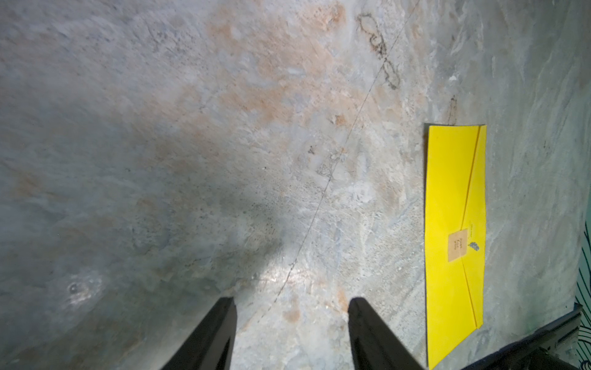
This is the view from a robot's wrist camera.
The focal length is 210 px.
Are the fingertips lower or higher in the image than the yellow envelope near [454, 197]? Lower
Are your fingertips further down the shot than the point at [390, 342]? No
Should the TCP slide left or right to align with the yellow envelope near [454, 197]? Right
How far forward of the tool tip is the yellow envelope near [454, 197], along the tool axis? 0.119 meters
